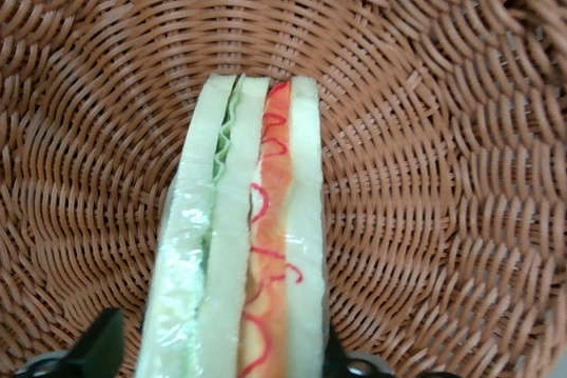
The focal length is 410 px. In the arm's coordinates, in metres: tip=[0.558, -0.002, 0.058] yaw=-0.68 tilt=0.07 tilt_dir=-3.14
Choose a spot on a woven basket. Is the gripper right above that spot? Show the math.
Woven basket: at (34, 144)
Spot straight below the gripper: (228, 276)
Offset right in the picture ≈ -0.091 m
Offset up in the picture ≈ 0.068 m
Picture right, in the arm's axes = (cos(yaw), sin(yaw)) = (cos(-0.68), sin(-0.68)) = (0.778, -0.629)
Picture up, in the arm's axes = (-sin(yaw), cos(yaw)) = (0.629, 0.778)
Move = offset right * picture right + offset up * picture up = -0.091 * (0.778, -0.629) + 0.068 * (0.629, 0.778) = (-0.028, 0.110) m
Target = tip + move = (0.558, -0.002) + (-0.028, 0.110) = (0.530, 0.108) m
Distance to move = sqrt((-0.028)^2 + 0.110^2) = 0.114 m
Lined up (within 0.02 m)? 0.114 >= 0.02, so no
